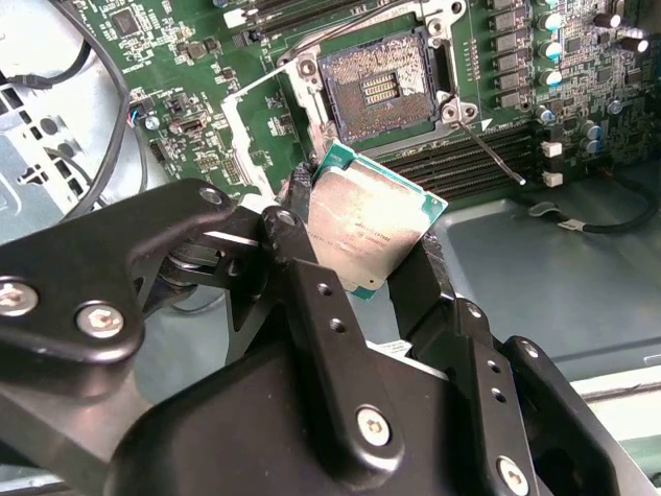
Which one is closer up, the board at pixel 165,61 or the cpu at pixel 376,212? -> cpu
Which one is closer up, the spot at 80,71 or the spot at 287,373? -> spot at 287,373
Which one is closer up, the spot at 487,214 or the spot at 205,45? -> spot at 205,45
Which one is closer up, the spot at 426,168 or the spot at 308,248? -> spot at 308,248
From this vantage point, how far off is the spot at 140,57? Give it in centimeters. -> 22.5
Estimate the real-world distance between the cpu at pixel 376,212 and the spot at 205,45. Give it in centimeters. -> 14.9
